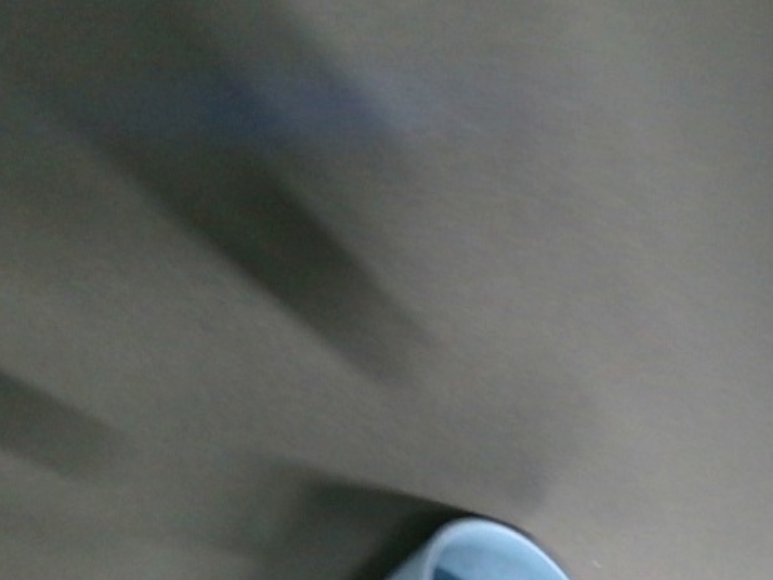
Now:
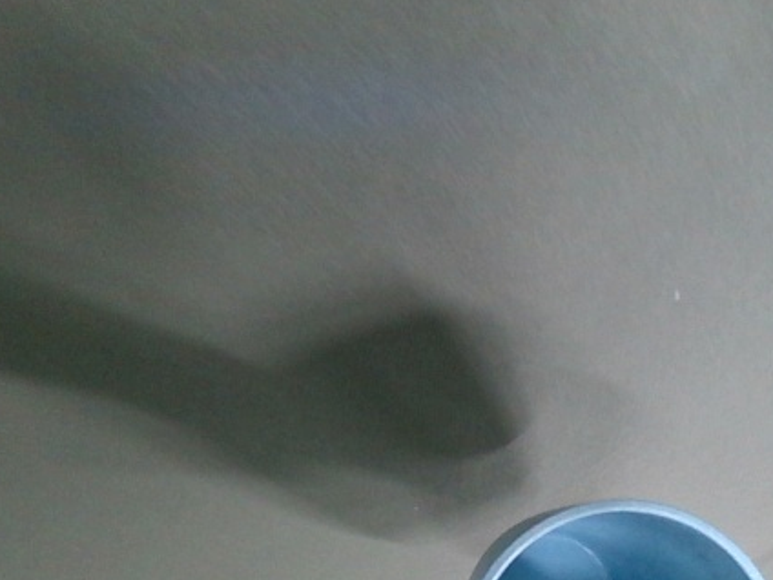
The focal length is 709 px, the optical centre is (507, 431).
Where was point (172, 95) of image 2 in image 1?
[276, 427]
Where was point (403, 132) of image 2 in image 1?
[426, 456]
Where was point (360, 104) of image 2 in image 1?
[401, 440]
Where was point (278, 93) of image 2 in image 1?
[348, 431]
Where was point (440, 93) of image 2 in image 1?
[458, 438]
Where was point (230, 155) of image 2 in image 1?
[301, 461]
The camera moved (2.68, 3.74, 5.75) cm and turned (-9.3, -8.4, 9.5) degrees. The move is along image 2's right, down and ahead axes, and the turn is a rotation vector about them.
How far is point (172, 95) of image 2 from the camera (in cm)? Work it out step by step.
Match in image 1: (276, 427)
Lens distortion: small
With the camera's turn undone = (276, 427) rotated by (9.3, 8.4, -9.5) degrees = (378, 342)
Parallax in y = 342 − 95 = 247 px
Pixels from centre = 342 − 431 = -89 px
Depth = (focal length × move down − pixels from centre × move ahead) ÷ parallax = (709 × 3.74 − (-89) × 5.75) ÷ 247 = (2651.66 − (-511.75)) ÷ 247 = 3163.41 ÷ 247 = 12.8 cm
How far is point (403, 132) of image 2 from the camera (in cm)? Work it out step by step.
Match in image 1: (426, 456)
Lens distortion: small
With the camera's turn undone = (426, 456) rotated by (9.3, 8.4, -9.5) degrees = (526, 345)
Parallax in y = 345 − 132 = 213 px
Pixels from centre = 345 − 431 = -86 px
Depth = (focal length × move down − pixels from centre × move ahead) ÷ parallax = (709 × 3.74 − (-86) × 5.75) ÷ 213 = (2651.66 − (-494.5)) ÷ 213 = 3146.16 ÷ 213 = 14.8 cm
